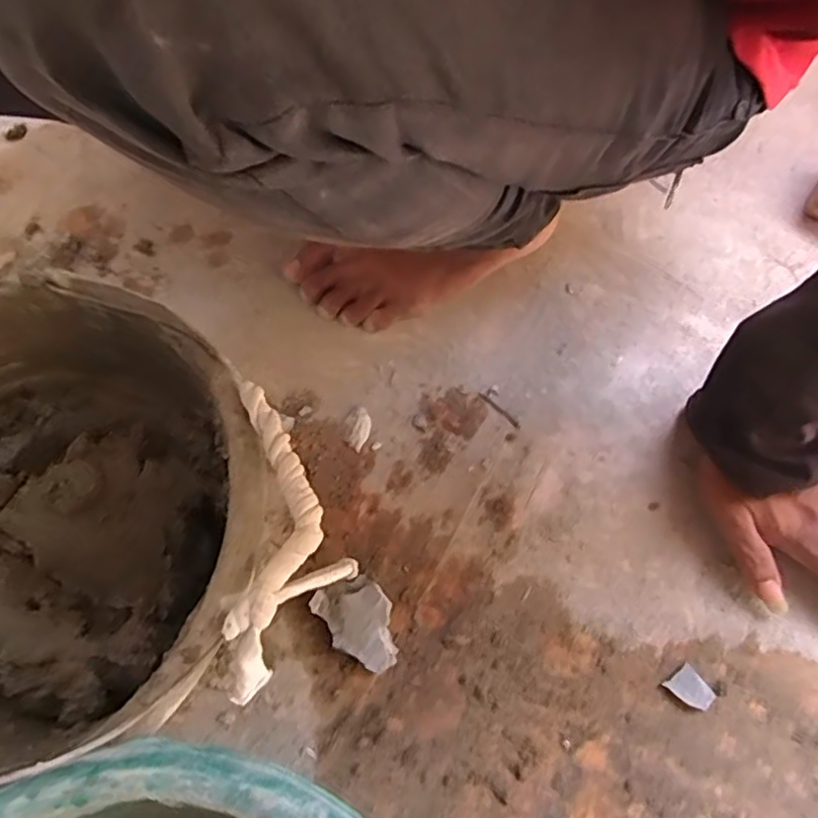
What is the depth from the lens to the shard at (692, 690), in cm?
40.1
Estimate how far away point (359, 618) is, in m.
0.411
